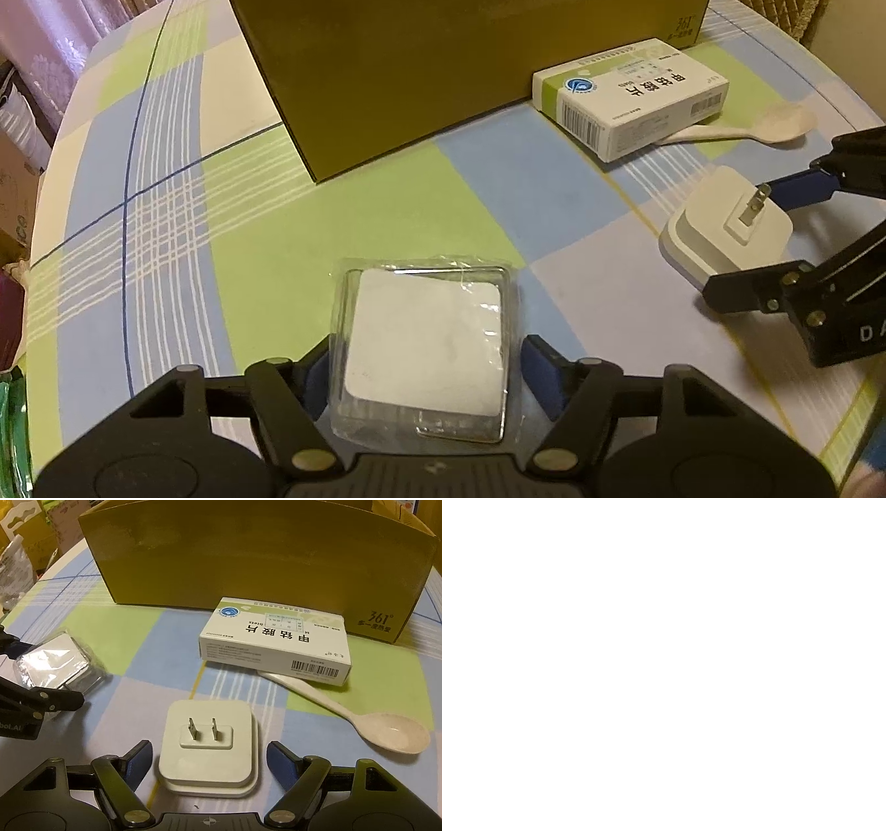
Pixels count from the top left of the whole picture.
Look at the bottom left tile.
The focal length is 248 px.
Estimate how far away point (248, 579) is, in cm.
21.1
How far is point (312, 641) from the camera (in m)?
0.18
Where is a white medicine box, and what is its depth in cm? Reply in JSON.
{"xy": [276, 643], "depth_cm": 18.4}
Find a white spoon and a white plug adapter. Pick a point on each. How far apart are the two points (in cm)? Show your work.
White spoon: at (372, 722), depth ≈ 16.3 cm
White plug adapter: at (208, 752), depth ≈ 13.3 cm
Gap across the image ≈ 13.0 cm
Depth gap = 16.3 - 13.3 = 3.0 cm
Total distance = √(gap across the image² + depth gap²) = √(13.0² + 3.0²) = 13.3 cm
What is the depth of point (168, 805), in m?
0.15
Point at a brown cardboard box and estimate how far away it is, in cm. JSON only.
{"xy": [256, 554], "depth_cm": 18.5}
